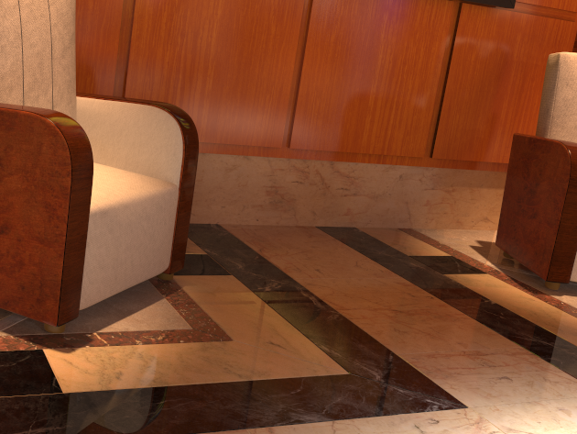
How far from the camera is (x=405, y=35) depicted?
377 centimetres

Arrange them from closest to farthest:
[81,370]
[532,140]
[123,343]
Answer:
1. [81,370]
2. [123,343]
3. [532,140]

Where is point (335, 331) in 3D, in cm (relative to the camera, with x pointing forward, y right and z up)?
(258, 15, -36)

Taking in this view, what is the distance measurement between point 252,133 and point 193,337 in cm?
140

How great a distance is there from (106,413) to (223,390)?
0.33 m

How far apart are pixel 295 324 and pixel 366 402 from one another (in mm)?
508

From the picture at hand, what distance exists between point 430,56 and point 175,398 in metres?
2.44

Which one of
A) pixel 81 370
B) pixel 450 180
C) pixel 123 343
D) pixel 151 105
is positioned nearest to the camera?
pixel 81 370

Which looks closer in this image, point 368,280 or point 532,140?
point 368,280

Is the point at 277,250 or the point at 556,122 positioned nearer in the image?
the point at 277,250

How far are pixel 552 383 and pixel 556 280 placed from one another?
1016mm

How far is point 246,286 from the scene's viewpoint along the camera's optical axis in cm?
286

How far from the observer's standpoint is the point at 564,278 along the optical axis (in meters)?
3.41

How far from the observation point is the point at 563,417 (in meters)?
2.25

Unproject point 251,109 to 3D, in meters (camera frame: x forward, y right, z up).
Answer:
(3.51, -0.16, 0.47)

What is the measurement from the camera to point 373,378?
2.28 metres

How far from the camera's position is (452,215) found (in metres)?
4.26

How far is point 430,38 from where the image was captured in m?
3.84

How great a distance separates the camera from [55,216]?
6.81ft

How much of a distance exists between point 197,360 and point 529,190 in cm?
198

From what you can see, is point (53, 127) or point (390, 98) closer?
point (53, 127)

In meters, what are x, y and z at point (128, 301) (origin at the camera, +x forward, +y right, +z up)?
(2.53, -0.50, -0.26)

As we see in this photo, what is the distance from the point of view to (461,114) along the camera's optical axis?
4.05 meters
